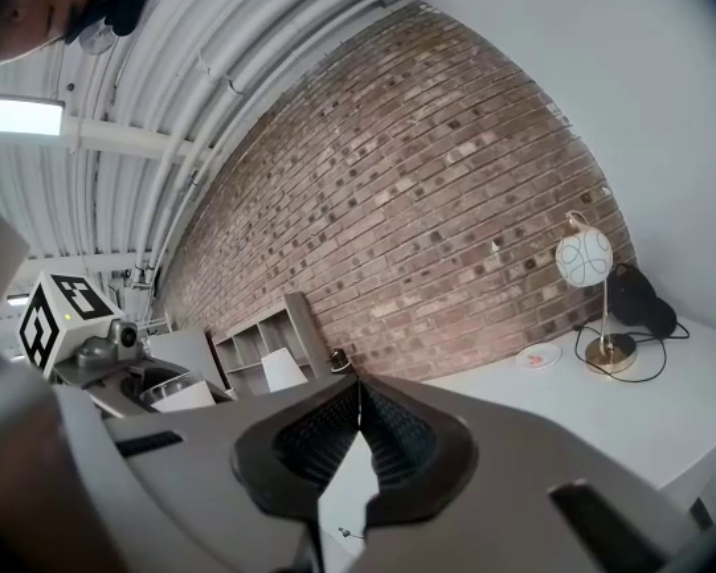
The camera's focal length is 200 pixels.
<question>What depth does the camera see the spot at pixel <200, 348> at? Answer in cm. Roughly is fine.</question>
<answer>143 cm.</answer>
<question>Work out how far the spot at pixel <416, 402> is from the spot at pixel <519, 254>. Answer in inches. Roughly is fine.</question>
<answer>29 in.</answer>
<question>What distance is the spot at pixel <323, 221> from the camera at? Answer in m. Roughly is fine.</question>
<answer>0.89 m.</answer>
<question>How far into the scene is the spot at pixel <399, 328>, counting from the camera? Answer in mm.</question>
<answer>797 mm.</answer>
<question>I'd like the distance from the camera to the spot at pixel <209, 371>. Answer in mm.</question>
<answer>1405 mm.</answer>
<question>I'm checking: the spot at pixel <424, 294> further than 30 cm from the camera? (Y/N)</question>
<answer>Y.</answer>
